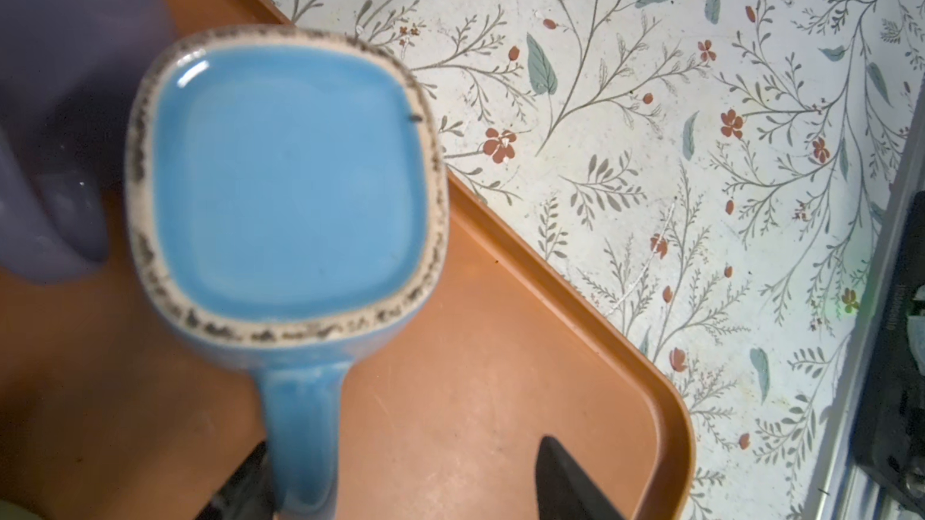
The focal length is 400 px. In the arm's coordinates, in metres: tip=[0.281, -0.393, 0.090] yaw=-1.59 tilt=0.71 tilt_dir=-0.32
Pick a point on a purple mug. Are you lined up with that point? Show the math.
Purple mug: pixel (4, 26)
Where the gripper would land if it went straight down: (360, 406)
Offset right in the picture ≈ -0.086 m
Offset up in the picture ≈ 0.087 m
Picture right, in the arm's axes = (cos(yaw), sin(yaw)) = (cos(-1.59), sin(-1.59)) = (-0.019, -1.000)
Picture up, in the arm's axes = (-sin(yaw), cos(yaw)) = (1.000, -0.019)
Move = offset right * picture right + offset up * picture up = -0.086 * (-0.019, -1.000) + 0.087 * (1.000, -0.019) = (0.089, 0.084) m
Goal = tip + move = (0.281, -0.393) + (0.089, 0.084) = (0.370, -0.309) m
Distance to move = sqrt(0.089^2 + 0.084^2) = 0.122 m
Lined up (within 0.02 m)? 0.122 >= 0.02, so no
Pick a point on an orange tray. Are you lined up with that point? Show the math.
Orange tray: pixel (123, 427)
Where the gripper would land if it went straight down: (360, 406)
Offset right in the picture ≈ -0.083 m
Offset up in the picture ≈ -0.002 m
Picture right, in the arm's axes = (cos(yaw), sin(yaw)) = (cos(-1.59), sin(-1.59)) = (-0.019, -1.000)
Picture up, in the arm's axes = (-sin(yaw), cos(yaw)) = (1.000, -0.019)
Move = offset right * picture right + offset up * picture up = -0.083 * (-0.019, -1.000) + (-0.002) * (1.000, -0.019) = (0.000, 0.083) m
Goal = tip + move = (0.281, -0.393) + (0.000, 0.083) = (0.281, -0.310) m
Distance to move = sqrt(0.000^2 + 0.083^2) = 0.083 m
Lined up (within 0.02 m)? 0.083 >= 0.02, so no
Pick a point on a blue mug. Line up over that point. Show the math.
Blue mug: pixel (289, 196)
Where the gripper would land if it went straight down: (360, 406)
Offset right in the picture ≈ -0.027 m
Offset up in the picture ≈ 0.049 m
Picture right, in the arm's axes = (cos(yaw), sin(yaw)) = (cos(-1.59), sin(-1.59)) = (-0.019, -1.000)
Picture up, in the arm's axes = (-sin(yaw), cos(yaw)) = (1.000, -0.019)
Move = offset right * picture right + offset up * picture up = -0.027 * (-0.019, -1.000) + 0.049 * (1.000, -0.019) = (0.050, 0.026) m
Goal = tip + move = (0.281, -0.393) + (0.050, 0.026) = (0.331, -0.367) m
Distance to move = sqrt(0.050^2 + 0.026^2) = 0.056 m
Lined up before moving (within 0.02 m)? 0.056 >= 0.02, so no
